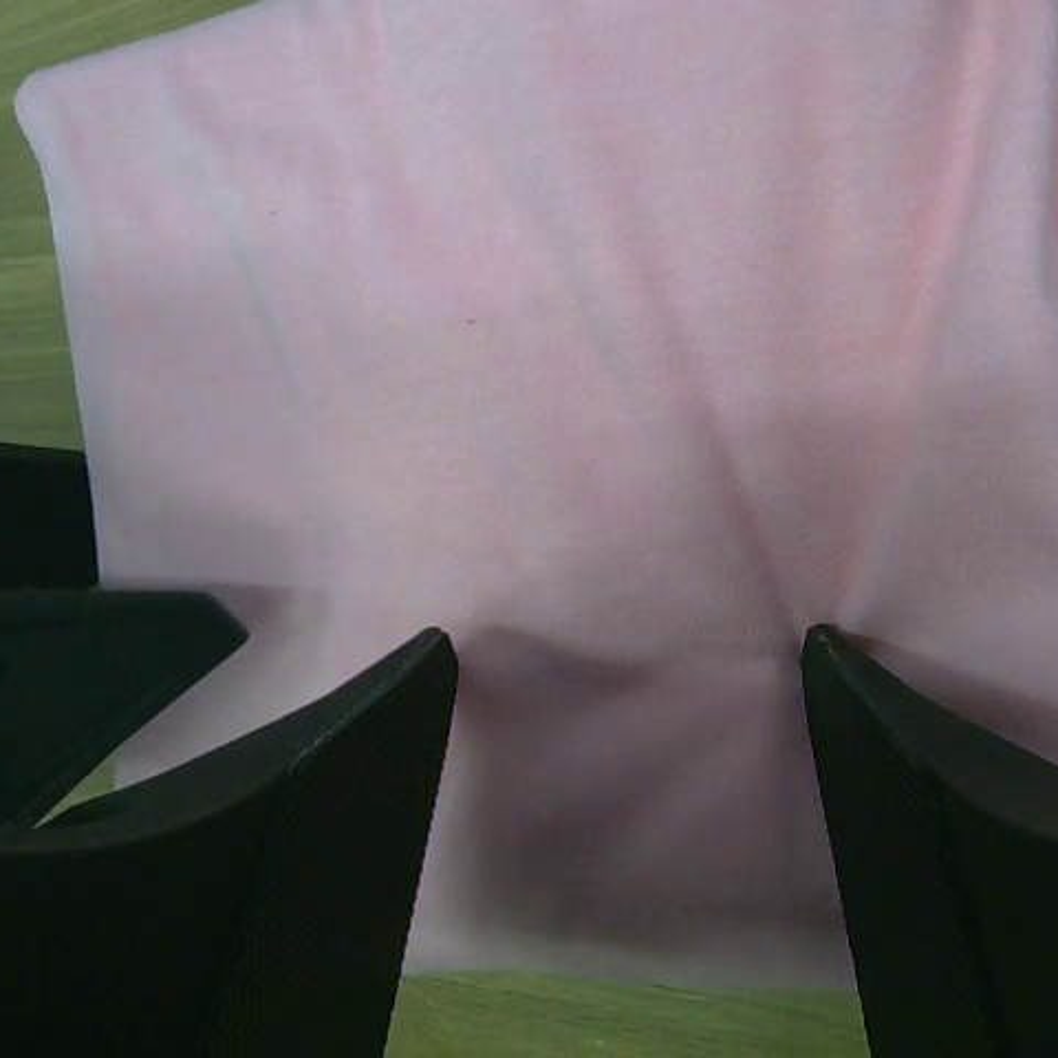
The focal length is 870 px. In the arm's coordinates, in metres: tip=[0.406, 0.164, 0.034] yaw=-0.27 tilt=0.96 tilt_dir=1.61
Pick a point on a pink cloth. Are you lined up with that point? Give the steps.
Pink cloth: pixel (635, 340)
Where the gripper would land if lowered straight down: (627, 647)
Gap right in the picture ≈ 0.003 m
Gap up in the picture ≈ 0.053 m
Picture right, in the arm's axes = (cos(yaw), sin(yaw)) = (cos(-0.27), sin(-0.27)) = (0.964, -0.267)
Picture up, in the arm's axes = (-sin(yaw), cos(yaw)) = (0.267, 0.964)
Move = gap right × picture right + gap up × picture up = 0.003 × (0.964, -0.267) + 0.053 × (0.267, 0.964) = (0.017, 0.050) m
Target = tip + move = (0.406, 0.164) + (0.017, 0.050) = (0.423, 0.214) m
Length of the move = √(0.017² + 0.050²) = 0.053 m
Lined up (within 0.02 m)? 0.053 ≥ 0.02, so no
